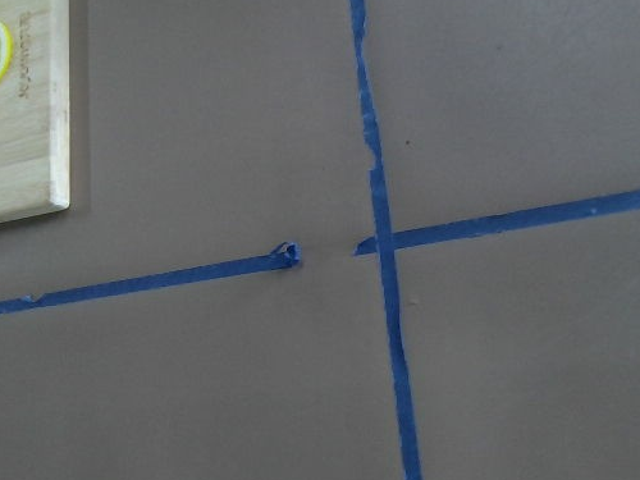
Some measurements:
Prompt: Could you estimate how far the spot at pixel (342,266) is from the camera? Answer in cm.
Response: ~35.4 cm

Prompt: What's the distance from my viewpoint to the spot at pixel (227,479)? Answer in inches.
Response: ~14.2 in

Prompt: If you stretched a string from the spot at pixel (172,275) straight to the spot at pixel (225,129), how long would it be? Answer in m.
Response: ~0.103 m

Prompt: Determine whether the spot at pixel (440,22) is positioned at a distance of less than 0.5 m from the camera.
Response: Yes

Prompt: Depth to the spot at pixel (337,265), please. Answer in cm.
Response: ~35.6 cm

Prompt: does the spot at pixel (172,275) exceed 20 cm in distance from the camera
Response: Yes

